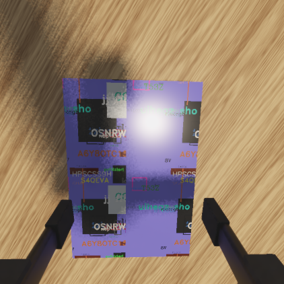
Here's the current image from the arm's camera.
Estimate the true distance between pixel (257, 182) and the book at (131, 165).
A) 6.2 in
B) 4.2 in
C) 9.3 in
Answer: A) 6.2 in
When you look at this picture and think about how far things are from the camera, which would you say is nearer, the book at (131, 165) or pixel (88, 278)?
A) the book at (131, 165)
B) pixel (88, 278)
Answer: A) the book at (131, 165)
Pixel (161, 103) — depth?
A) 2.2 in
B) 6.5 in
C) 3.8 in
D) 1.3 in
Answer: B) 6.5 in
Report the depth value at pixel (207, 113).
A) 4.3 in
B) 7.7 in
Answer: B) 7.7 in
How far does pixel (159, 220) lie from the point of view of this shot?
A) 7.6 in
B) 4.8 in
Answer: A) 7.6 in
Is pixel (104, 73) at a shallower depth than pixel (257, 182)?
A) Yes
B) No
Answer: A) Yes
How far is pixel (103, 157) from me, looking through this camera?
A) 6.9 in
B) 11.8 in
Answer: A) 6.9 in
